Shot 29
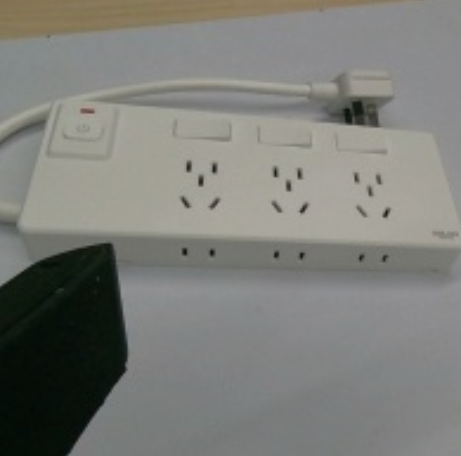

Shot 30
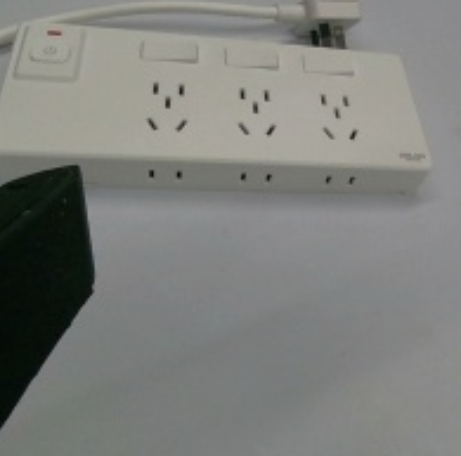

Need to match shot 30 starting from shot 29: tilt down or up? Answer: down
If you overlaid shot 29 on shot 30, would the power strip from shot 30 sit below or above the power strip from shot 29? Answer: above
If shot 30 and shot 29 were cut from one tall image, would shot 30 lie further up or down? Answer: down
